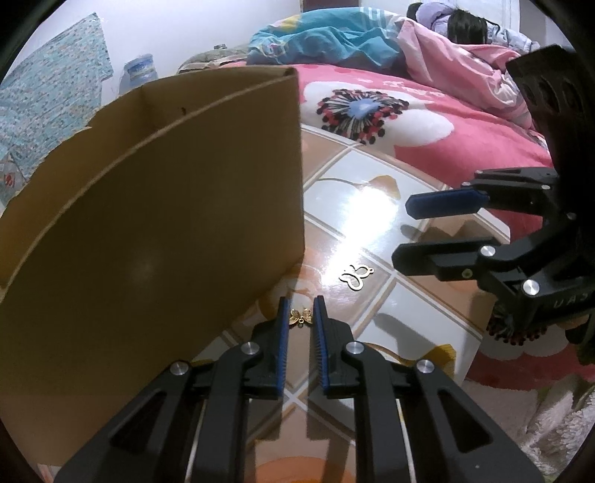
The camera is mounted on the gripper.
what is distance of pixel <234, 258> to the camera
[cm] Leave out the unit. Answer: 9.2
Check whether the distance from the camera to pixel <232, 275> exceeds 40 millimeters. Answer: yes
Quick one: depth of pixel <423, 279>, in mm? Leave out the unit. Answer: 135
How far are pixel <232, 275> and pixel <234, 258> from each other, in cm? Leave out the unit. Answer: 1.0
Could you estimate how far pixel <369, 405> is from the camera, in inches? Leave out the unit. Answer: 2.0
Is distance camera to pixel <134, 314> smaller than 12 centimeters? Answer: yes
